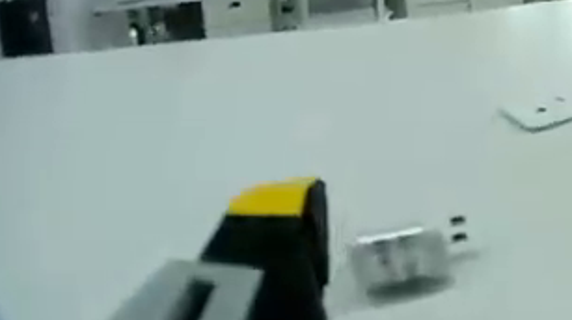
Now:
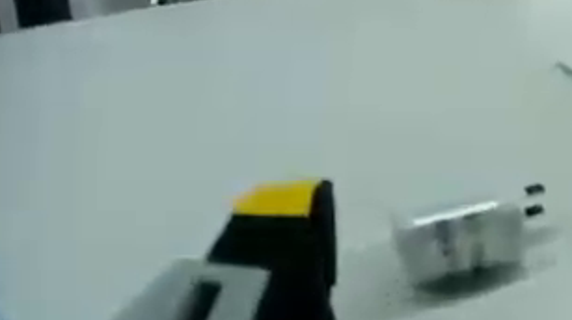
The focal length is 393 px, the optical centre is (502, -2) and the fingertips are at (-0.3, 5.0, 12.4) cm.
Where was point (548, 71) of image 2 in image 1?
[490, 119]
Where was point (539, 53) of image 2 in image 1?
[487, 102]
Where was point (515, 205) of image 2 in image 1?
[439, 231]
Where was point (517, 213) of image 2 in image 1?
[441, 238]
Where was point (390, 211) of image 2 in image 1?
[340, 229]
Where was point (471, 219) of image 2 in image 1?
[403, 240]
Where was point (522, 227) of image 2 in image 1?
[447, 250]
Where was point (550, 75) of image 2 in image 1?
[492, 122]
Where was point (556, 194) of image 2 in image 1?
[482, 223]
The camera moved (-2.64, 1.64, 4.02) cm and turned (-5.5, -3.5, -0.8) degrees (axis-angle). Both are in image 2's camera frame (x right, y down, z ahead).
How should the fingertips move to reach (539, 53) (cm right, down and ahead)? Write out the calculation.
Match in image 1: (487, 102)
Lens distortion: small
Without the rotation = (487, 102) rotated by (5.5, 3.5, 0.8) degrees = (510, 62)
Shift in x = 510 - 539 = -29 px
Pixels from centre = 510 - 502 = 8 px
Depth = (focal length * move right - pixels from centre * move ahead) / shift = (393 * (-2.64) - 8 * 4.02) / (-29) = (-1037.52 - 32.16) / (-29) = -1069.68 / (-29) = 36.9 cm
Right of the camera = (x - centre x) * depth / focal length = (539 - 502) * 36.9 / 393 = 3.5 cm
Down from the camera = (y - centre y) * depth / focal length = (53 - (-2)) * 36.9 / 393 = 5.2 cm
From the fingertips = (right, down, depth) - fingertips = (3.5, 5.2, 36.9) - (-0.3, 5.0, 12.4) = (3.8, 0.2, 24.5) cm
Would closing now pinch that exact spot? no
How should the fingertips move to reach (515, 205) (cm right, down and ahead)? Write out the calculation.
Match in image 1: (439, 231)
Lens distortion: too large to triangulate
Depth ≈ 13.0 cm
Right of the camera ≈ 0.5 cm
Down from the camera ≈ 7.6 cm
From the fingertips = (right, down, depth) - fingertips = (0.5, 7.6, 13.0) - (-0.3, 5.0, 12.4) = (0.8, 2.6, 0.6) cm
Would closing now pinch that exact spot? no
